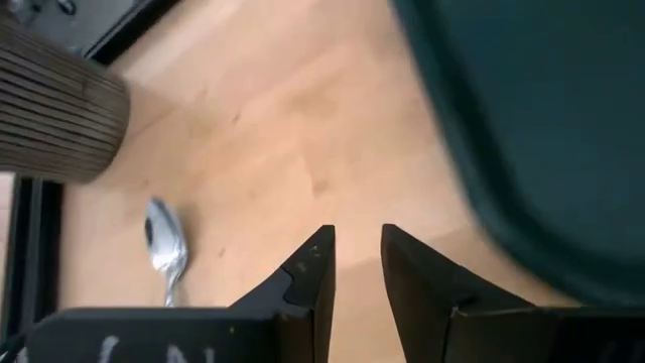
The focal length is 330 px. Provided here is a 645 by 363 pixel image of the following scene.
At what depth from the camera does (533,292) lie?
13.0 cm

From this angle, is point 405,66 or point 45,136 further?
point 45,136

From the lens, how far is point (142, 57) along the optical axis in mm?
299

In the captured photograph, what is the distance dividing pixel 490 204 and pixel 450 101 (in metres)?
0.05

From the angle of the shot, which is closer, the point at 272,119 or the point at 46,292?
the point at 272,119

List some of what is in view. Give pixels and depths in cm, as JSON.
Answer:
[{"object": "spoon", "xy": [166, 247], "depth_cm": 22.1}]

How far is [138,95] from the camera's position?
286mm

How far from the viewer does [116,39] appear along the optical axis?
30.9 cm

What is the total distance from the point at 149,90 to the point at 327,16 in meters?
0.17

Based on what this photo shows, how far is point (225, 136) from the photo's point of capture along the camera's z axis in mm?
228

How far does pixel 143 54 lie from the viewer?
0.30m

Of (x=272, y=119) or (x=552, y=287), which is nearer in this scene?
(x=552, y=287)

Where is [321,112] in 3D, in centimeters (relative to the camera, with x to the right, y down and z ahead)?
(-0.2, -4.4, 19.8)

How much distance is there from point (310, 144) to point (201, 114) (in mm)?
102

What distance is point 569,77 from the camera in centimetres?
14.4

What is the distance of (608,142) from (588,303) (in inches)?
2.56

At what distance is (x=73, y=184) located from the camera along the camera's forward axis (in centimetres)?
29.7

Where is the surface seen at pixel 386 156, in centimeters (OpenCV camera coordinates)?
(3.2, -1.5, 17.3)
